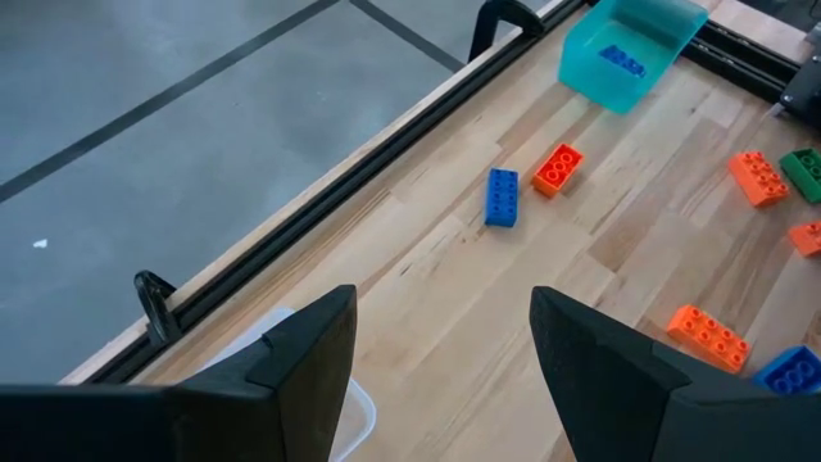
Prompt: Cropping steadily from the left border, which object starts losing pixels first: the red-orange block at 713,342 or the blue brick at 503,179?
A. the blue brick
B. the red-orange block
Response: A.

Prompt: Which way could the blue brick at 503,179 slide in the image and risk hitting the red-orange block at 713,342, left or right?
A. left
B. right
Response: B.

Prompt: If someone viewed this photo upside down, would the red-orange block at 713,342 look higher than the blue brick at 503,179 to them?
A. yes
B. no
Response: A.

